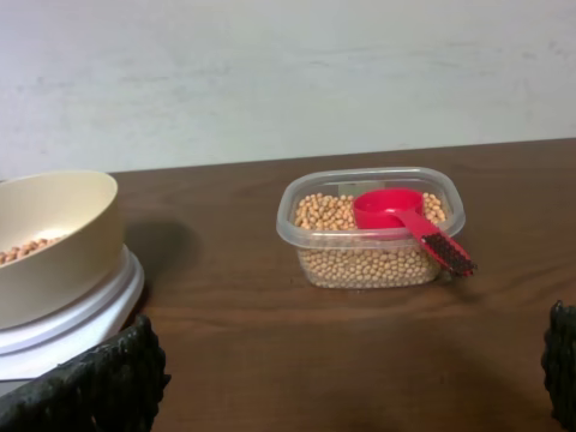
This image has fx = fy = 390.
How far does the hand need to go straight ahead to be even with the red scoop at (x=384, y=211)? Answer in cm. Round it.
Approximately 22 cm.
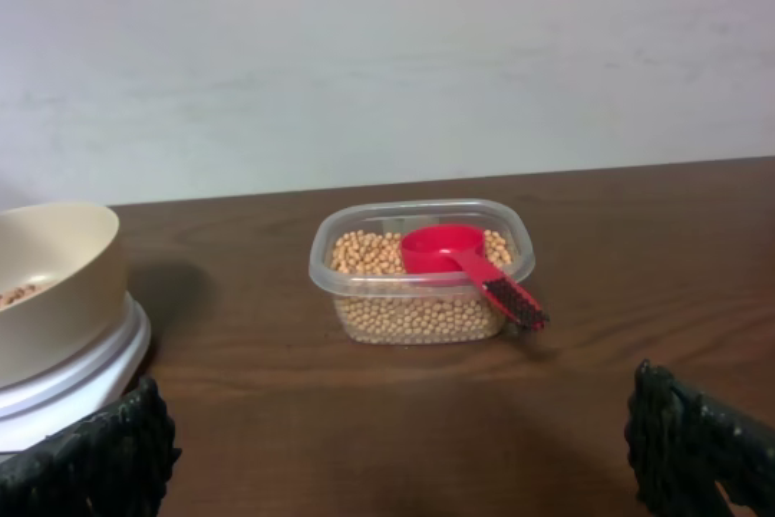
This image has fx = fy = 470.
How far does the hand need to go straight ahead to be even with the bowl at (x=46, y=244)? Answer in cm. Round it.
Approximately 27 cm.
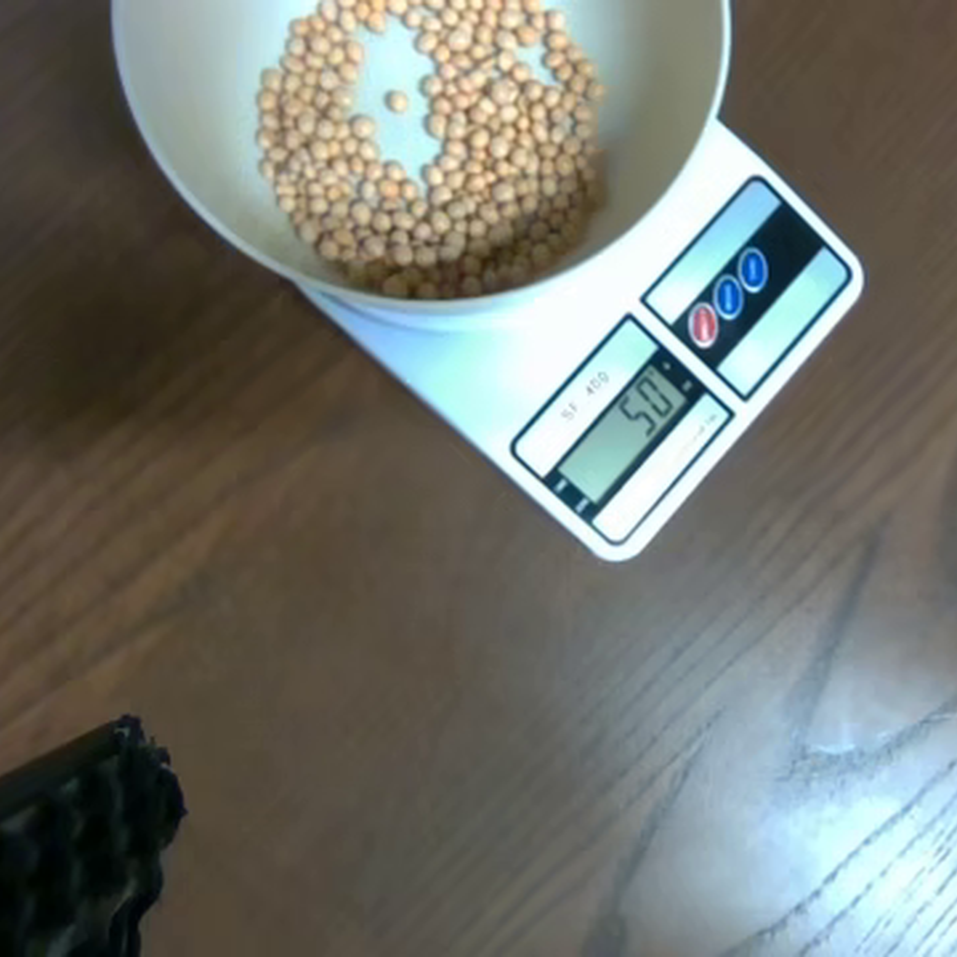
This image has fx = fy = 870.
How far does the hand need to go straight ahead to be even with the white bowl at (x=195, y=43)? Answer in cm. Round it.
Approximately 21 cm.
